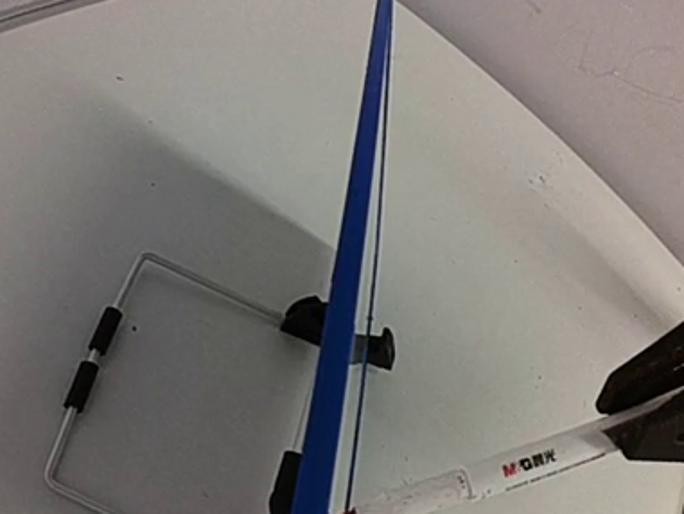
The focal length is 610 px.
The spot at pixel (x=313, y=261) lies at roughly 0.427m from the camera.
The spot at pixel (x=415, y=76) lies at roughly 0.674m from the camera.
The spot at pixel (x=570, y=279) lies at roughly 0.576m from the camera.
